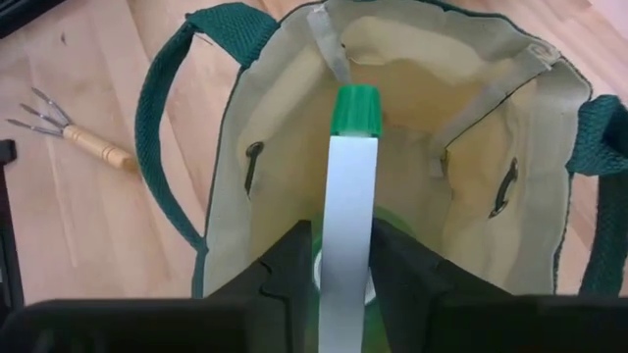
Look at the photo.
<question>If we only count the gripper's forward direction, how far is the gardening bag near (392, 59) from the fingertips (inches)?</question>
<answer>~2.6 inches</answer>
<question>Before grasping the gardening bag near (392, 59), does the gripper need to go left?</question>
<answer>no</answer>
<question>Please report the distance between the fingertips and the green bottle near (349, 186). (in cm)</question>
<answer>~2.2 centimetres</answer>
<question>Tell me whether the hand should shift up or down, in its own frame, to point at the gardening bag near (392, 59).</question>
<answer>up</answer>
